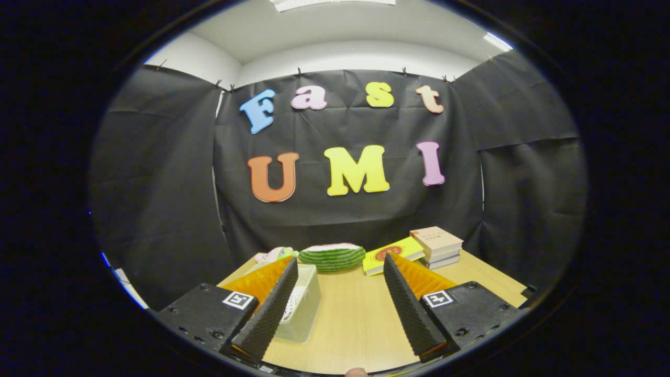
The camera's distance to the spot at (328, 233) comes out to 937 millimeters.
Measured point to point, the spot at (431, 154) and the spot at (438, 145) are 101 millimeters apart.
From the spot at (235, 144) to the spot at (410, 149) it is 1123 millimeters.
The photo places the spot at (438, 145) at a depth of 918 millimeters.
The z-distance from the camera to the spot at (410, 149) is 937 millimeters.
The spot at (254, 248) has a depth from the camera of 935 millimeters.
